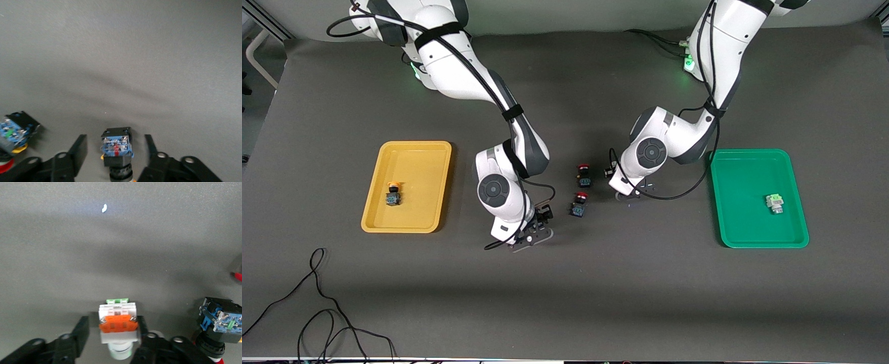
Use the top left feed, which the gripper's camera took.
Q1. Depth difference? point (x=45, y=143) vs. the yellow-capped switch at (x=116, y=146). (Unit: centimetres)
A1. 4.1 centimeters

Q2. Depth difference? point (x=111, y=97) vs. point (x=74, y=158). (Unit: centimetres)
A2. 7.1 centimeters

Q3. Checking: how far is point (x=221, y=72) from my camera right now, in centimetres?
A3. 17.1 centimeters

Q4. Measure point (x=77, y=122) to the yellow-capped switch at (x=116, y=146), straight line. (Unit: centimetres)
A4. 6.7 centimeters

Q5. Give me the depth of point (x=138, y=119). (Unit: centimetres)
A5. 19.0 centimeters

